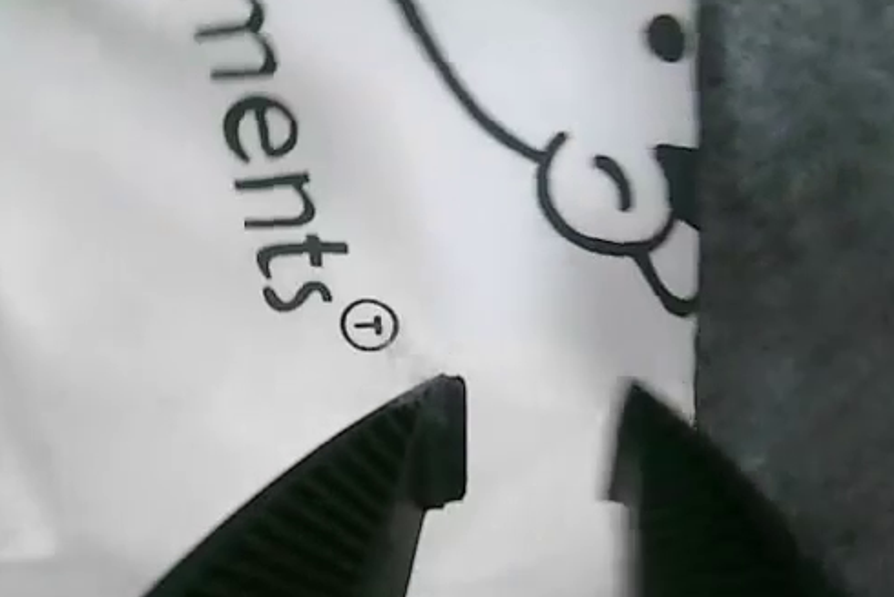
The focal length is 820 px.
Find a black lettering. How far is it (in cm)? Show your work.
Pixel: (258, 106)
Endpoints: (256, 96), (264, 152)
Size in the image = sqrt((264 - 256)**2 + (152 - 96)**2) = 57 px
Real size ~ 1.1 cm
Distance = focal length * real size / size in the image = 820 * 1.1 / 57 = 15.8 cm
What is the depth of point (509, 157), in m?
0.164
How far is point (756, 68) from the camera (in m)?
0.172
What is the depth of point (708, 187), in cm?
17.9
